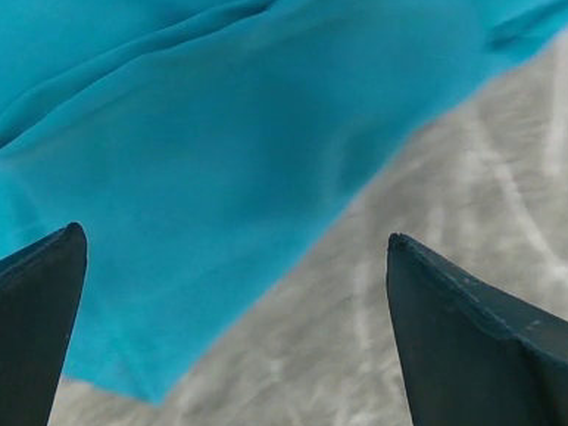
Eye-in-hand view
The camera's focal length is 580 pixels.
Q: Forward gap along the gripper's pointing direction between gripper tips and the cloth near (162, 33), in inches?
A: 2.0 in or so.
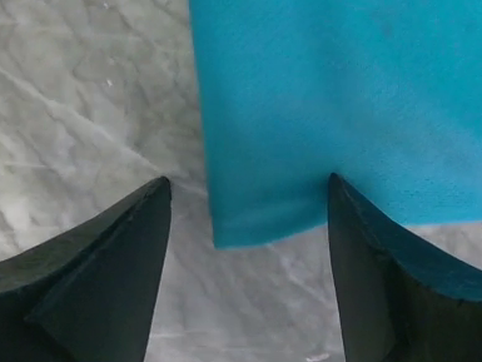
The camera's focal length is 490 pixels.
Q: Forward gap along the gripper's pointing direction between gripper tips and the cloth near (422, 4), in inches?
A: 1.2 in or so.
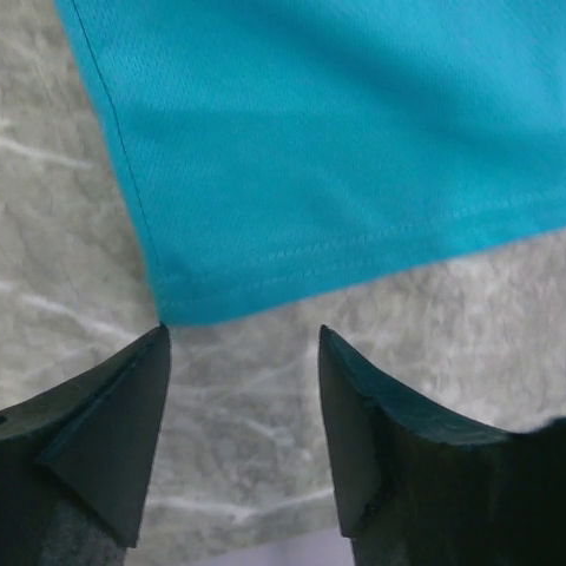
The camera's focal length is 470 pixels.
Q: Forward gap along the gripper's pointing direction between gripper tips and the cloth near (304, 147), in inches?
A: 1.4 in or so.
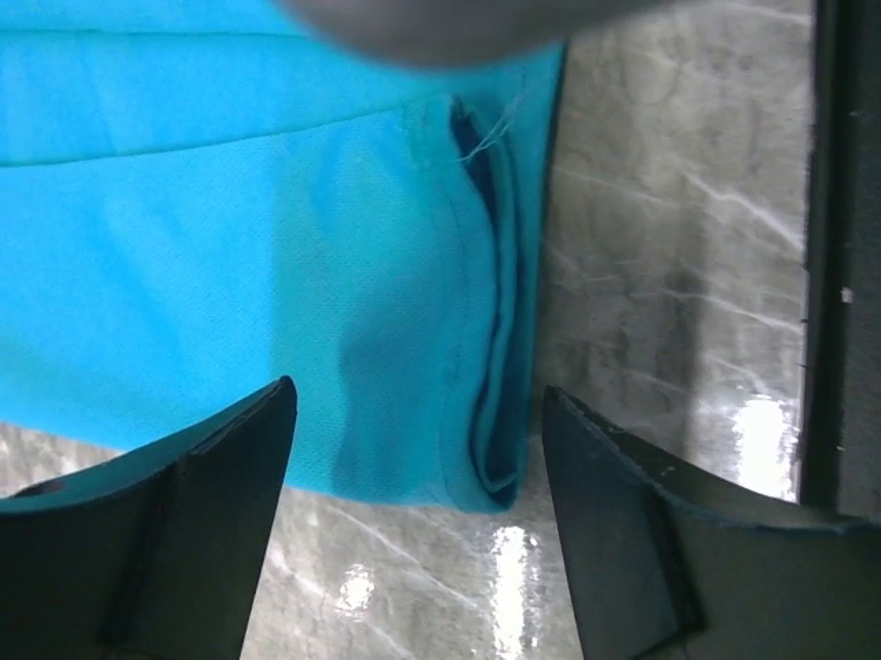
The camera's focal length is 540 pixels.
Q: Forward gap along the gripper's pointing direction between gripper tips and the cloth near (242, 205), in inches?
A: 2.6 in or so.
